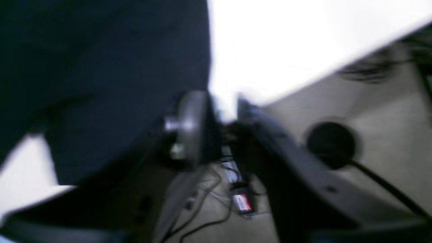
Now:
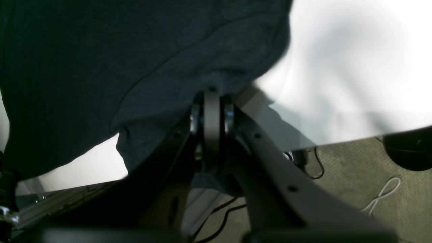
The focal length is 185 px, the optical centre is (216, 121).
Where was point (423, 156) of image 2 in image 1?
[333, 158]
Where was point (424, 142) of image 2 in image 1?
[331, 146]
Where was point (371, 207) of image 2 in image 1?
hidden
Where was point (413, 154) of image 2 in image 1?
[326, 157]
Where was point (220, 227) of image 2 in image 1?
out of view
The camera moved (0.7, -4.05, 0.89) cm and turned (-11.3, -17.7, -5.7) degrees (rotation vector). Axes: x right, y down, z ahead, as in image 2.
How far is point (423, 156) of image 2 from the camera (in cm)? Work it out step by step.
In image 1: (333, 158)
Lens distortion: too large to triangulate
Depth by eye ≈ 58.0 cm
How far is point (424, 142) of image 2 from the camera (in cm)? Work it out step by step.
In image 1: (331, 146)
Lens distortion: too large to triangulate
Depth by eye ≈ 56.8 cm
